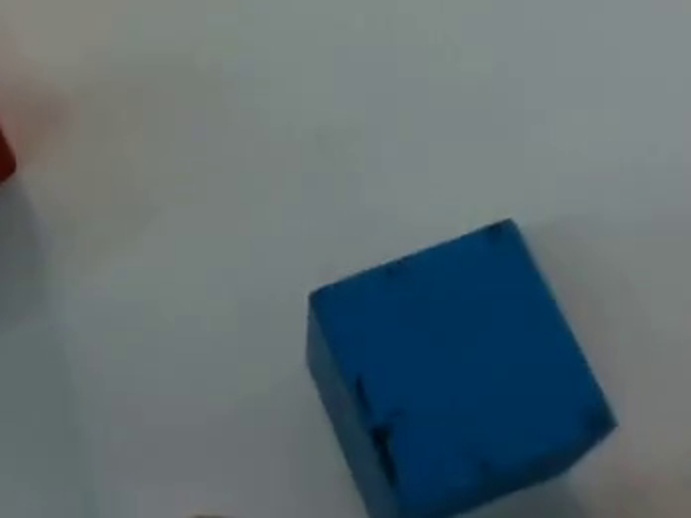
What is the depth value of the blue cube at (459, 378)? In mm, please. 249
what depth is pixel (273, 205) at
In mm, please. 316
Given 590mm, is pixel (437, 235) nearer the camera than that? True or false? True
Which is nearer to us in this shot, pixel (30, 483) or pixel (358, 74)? pixel (30, 483)
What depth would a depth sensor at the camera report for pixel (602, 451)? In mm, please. 297
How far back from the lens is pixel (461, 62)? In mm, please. 336
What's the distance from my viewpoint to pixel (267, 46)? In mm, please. 334
